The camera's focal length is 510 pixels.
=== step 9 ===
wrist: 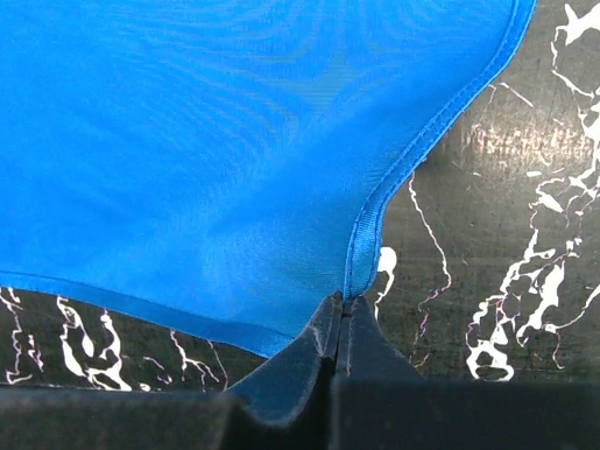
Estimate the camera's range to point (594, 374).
25.3 centimeters
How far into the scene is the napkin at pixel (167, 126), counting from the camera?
24.4 centimeters
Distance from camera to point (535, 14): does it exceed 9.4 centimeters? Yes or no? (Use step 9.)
yes
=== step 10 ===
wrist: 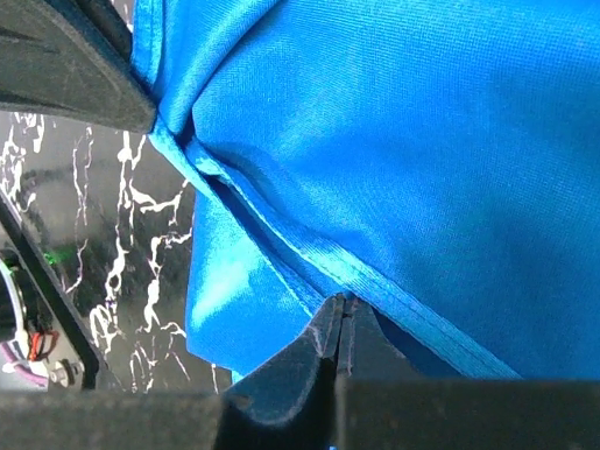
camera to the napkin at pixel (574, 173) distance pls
9.6 centimeters
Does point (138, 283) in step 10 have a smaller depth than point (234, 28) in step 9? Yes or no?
no
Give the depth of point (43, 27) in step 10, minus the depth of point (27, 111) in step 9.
-11.2 centimeters
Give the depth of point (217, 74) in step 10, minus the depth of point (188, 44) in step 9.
-7.4 centimeters
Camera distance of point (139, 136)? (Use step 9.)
25.0 centimeters
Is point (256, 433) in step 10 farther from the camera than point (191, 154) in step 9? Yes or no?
no
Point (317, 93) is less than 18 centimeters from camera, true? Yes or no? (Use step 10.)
yes
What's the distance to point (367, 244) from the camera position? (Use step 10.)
13.9 centimeters
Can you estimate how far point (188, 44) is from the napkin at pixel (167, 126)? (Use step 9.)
3.8 centimeters
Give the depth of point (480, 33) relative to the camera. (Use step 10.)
10.3 centimeters
